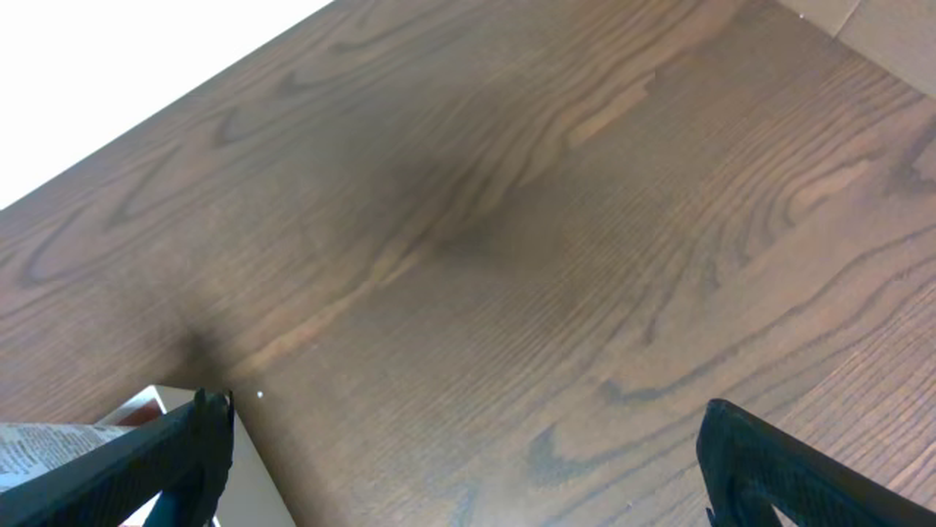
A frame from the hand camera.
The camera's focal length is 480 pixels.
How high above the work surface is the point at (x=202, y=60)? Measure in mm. Approximately 20 millimetres
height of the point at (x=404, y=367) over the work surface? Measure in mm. Approximately 0 millimetres
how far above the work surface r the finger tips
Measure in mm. Approximately 298 millimetres
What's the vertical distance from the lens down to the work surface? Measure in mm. Approximately 398 millimetres
